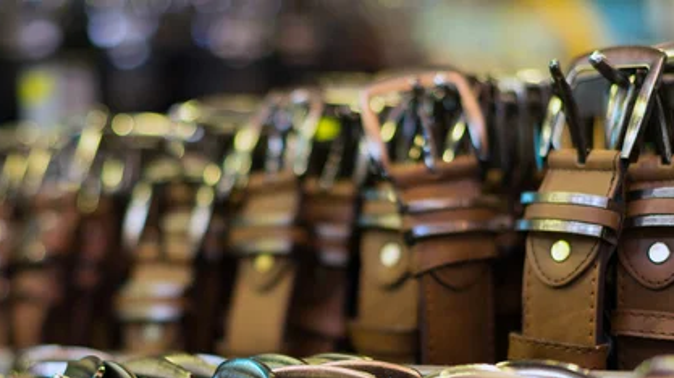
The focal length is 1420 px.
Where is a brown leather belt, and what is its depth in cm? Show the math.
Position in the image: (427, 243)
Edge pixels: (427, 75), (427, 362)
Apparent size = 362 − 75 = 287 px
Actual size ≈ 12.2 cm
Depth = focal length × actual size ÷ apparent size = 1420 × 12.2 ÷ 287 = 60.4 cm
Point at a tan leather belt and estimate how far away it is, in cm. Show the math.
Position in the image: (577, 222)
Edge pixels: (551, 357), (613, 47)
Apparent size = √((613 − 551)² + (357 − 47)²) = 316 px
Actual size ≈ 12.4 cm
Depth = focal length × actual size ÷ apparent size = 1420 × 12.4 ÷ 316 = 55.7 cm
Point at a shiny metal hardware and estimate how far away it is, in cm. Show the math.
Position in the image: (632, 115)
Edge pixels: (542, 142), (665, 57)
Apparent size = √((665 − 542)² + (142 − 57)²) = 150 px
Actual size ≈ 5.9 cm
Depth = focal length × actual size ÷ apparent size = 1420 × 5.9 ÷ 150 = 55.9 cm
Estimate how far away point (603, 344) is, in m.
0.549
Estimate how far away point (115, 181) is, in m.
0.748
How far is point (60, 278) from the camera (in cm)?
73.9
